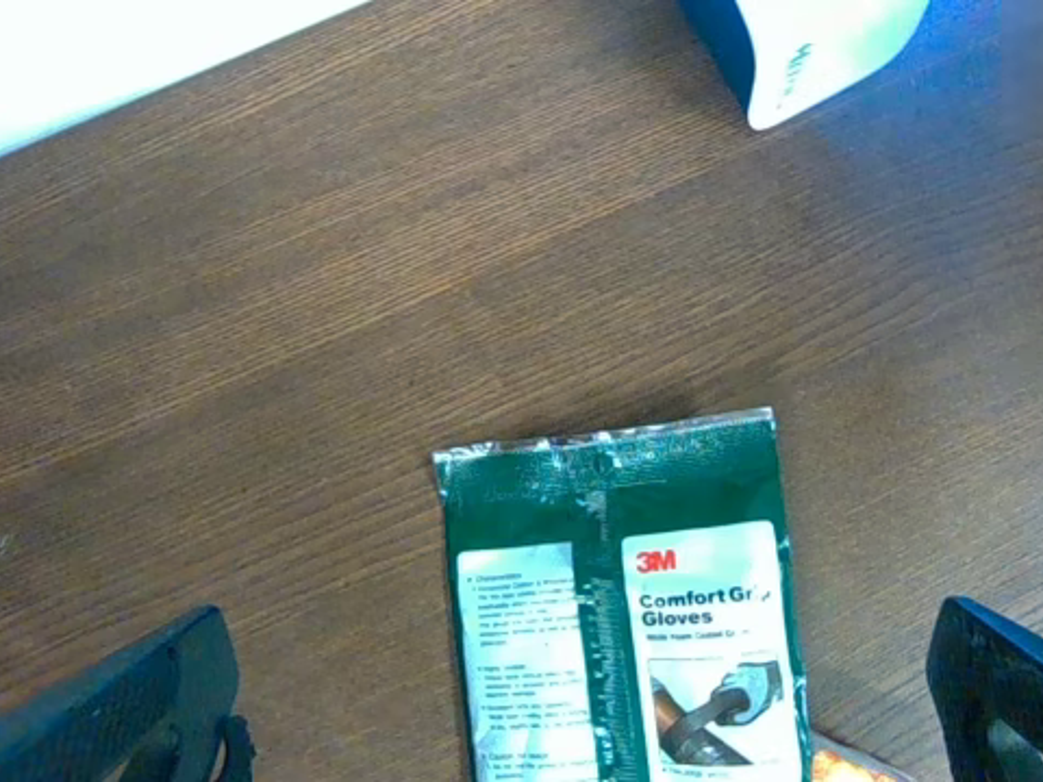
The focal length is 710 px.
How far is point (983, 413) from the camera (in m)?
0.313
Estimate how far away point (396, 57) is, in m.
0.337
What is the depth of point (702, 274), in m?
0.322
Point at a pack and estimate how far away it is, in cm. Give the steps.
Pixel: (629, 598)
Edges: (454, 633), (793, 594)
Size in pixels = √((793 - 454)² + (633 - 594)²) = 341 px
Real size ≈ 13.7 cm
Distance = focal length · real size / size in pixels = 710 · 13.7 / 341 = 28.5 cm
